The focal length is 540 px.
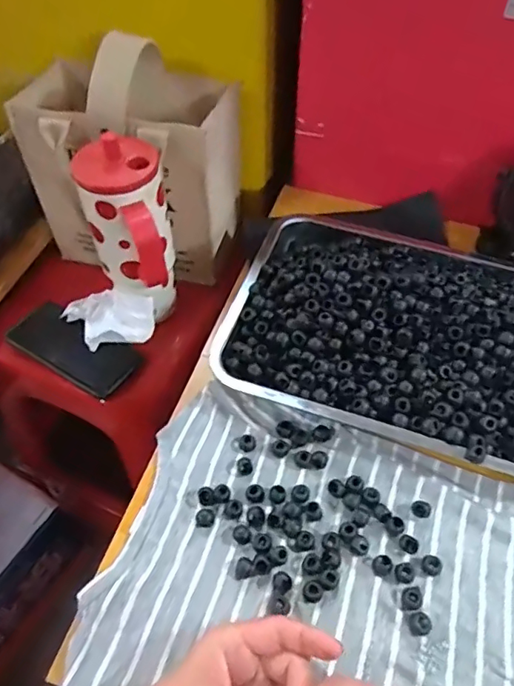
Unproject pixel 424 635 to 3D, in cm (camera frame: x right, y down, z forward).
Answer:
(12.4, 21.6, 39.5)

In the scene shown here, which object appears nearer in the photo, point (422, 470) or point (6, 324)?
point (422, 470)

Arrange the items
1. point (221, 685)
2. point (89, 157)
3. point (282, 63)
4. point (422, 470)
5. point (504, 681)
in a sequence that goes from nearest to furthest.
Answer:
1. point (221, 685)
2. point (504, 681)
3. point (422, 470)
4. point (89, 157)
5. point (282, 63)

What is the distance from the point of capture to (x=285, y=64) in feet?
2.137

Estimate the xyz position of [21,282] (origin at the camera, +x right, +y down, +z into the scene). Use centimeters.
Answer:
(-30.2, -7.7, 69.1)

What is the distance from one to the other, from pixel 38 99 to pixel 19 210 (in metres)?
0.139

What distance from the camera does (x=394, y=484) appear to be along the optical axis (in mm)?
466

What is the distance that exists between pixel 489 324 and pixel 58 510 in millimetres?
656

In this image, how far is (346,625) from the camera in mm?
402

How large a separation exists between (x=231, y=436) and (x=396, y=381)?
0.516 feet

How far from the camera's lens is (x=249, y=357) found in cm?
50.5

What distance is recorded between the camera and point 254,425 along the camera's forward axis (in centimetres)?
50.6

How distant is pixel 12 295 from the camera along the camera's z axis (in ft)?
2.228

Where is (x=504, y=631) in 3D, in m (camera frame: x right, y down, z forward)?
(0.184, 0.215, 0.398)

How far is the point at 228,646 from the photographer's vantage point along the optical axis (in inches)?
13.64

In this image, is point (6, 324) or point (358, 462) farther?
point (6, 324)

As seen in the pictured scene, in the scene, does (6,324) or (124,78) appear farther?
(6,324)

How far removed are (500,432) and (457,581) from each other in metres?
0.128

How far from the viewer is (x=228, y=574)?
1.391 feet

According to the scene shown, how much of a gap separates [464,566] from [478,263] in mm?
329

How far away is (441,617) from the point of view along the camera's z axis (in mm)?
402

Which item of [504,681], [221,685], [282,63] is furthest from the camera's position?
[282,63]

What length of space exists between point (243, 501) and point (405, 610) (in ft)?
0.493
